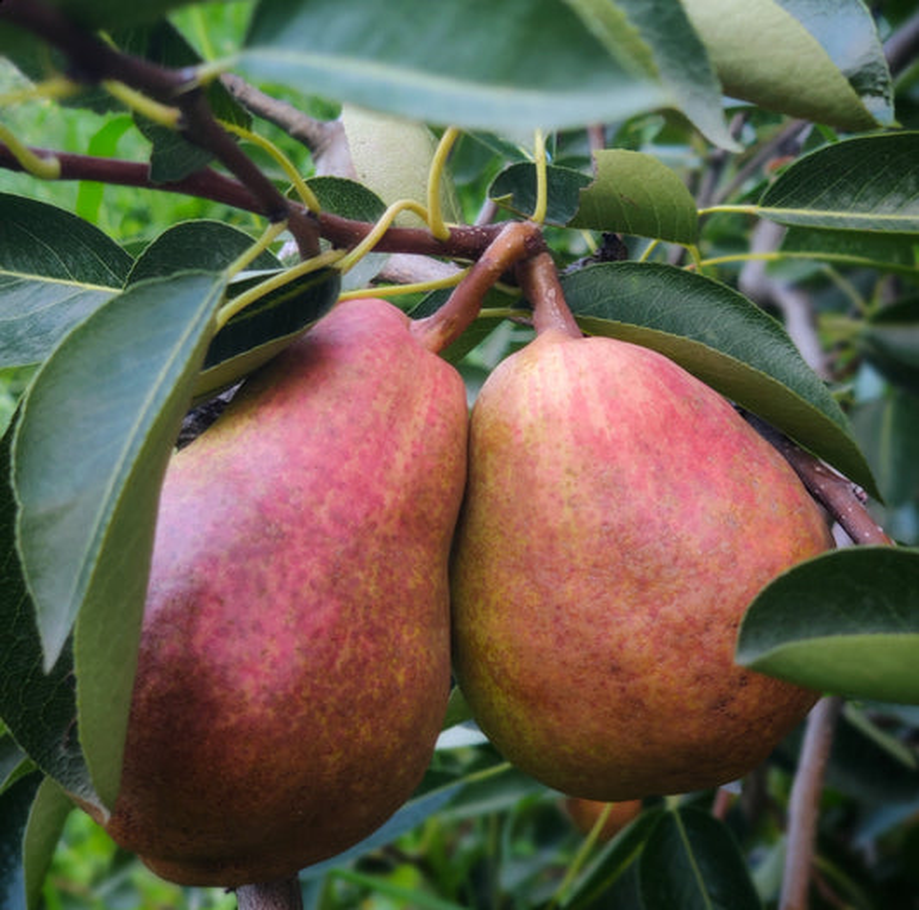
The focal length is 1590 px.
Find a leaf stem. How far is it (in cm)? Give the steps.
Position in the image: (438, 183)
Opposite edges: (435, 235), (447, 128)
Apparent size = √((447 - 435)² + (235 - 128)²) = 108 px
Actual size ≈ 2.0 cm
Distance from the camera = focal length · actual size / apparent size = 1590 · 2.0 / 108 = 29.4 cm
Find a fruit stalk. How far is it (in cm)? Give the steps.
Position in the image: (478, 285)
Opposite edges: (423, 345), (535, 224)
Apparent size = √((535 - 423)² + (345 - 224)²) = 165 px
Actual size ≈ 3.2 cm
Distance from the camera = focal length · actual size / apparent size = 1590 · 3.2 / 165 = 30.8 cm
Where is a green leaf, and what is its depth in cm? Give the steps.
Position in the image: (107, 486)
Opposite edges: (102, 797), (138, 285)
Apparent size = √((138 - 102)² + (797 - 285)²) = 513 px
Actual size ≈ 7.6 cm
Distance from the camera = focal length · actual size / apparent size = 1590 · 7.6 / 513 = 23.6 cm
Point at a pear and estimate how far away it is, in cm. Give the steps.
Position in the image: (297, 610)
Opposite edges: (219, 885), (385, 305)
Apparent size = √((385 - 219)² + (885 - 305)²) = 603 px
Actual size ≈ 10.0 cm
Distance from the camera = focal length · actual size / apparent size = 1590 · 10.0 / 603 = 26.4 cm
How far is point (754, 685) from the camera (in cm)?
27.1
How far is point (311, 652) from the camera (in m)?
0.26
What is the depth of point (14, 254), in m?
0.31
